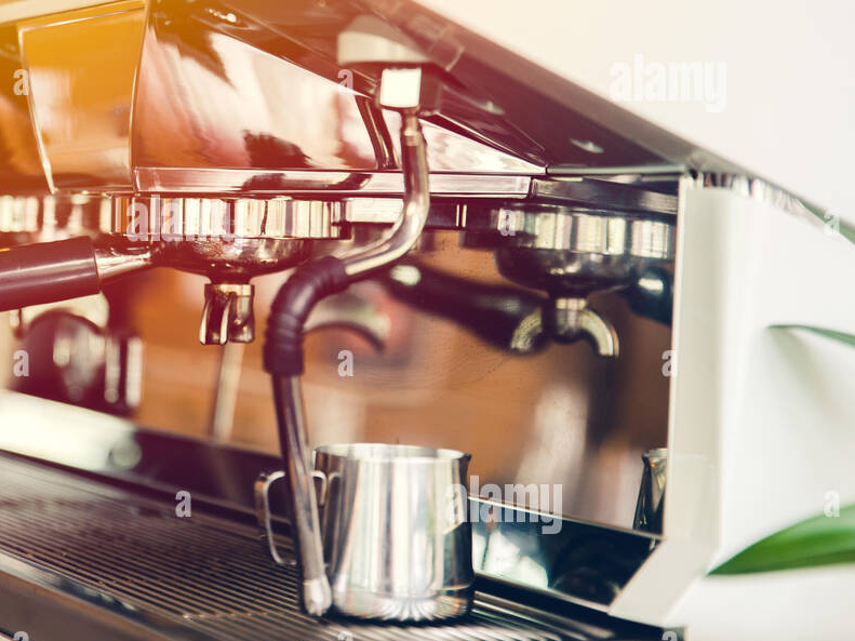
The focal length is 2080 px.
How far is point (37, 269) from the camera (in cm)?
99.4
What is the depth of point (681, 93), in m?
0.946
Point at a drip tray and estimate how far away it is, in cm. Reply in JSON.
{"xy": [147, 579], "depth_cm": 108.9}
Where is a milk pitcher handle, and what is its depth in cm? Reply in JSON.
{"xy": [267, 511], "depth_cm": 106.4}
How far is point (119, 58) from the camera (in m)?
1.025
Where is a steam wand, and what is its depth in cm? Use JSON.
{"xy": [323, 285], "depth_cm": 94.2}
